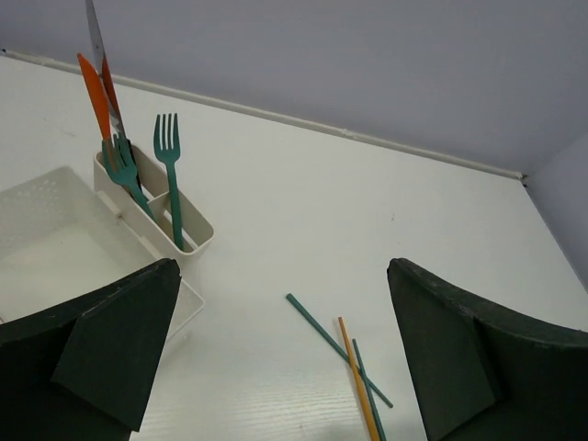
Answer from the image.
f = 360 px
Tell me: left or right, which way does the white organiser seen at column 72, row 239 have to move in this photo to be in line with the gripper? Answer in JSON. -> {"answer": "right"}
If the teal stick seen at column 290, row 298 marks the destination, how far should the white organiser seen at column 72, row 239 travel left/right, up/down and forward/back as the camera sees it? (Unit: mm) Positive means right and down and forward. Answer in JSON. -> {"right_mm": 247, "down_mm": 78, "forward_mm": 63}
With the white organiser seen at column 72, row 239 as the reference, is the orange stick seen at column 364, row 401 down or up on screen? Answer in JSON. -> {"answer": "down"}
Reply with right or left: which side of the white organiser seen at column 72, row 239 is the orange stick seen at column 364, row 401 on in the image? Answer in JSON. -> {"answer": "right"}
